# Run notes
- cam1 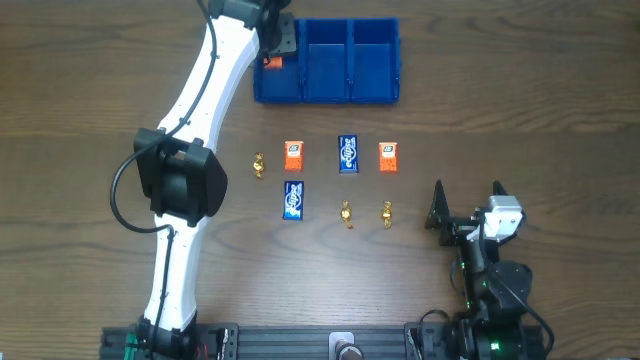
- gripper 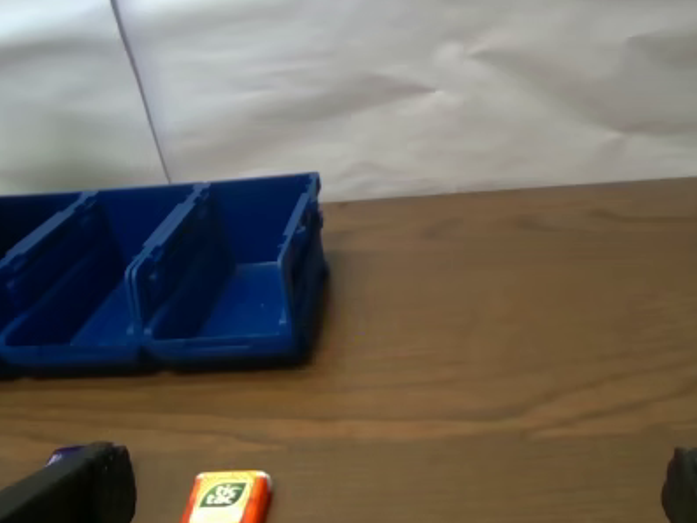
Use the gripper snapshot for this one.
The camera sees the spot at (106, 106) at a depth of 58.8 centimetres.
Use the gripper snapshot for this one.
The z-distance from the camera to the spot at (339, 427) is 33.7 centimetres.
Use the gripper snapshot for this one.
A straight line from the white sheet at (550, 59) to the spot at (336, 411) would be 37.5 centimetres long.
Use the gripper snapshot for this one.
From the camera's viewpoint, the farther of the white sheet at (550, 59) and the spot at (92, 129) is the spot at (92, 129).
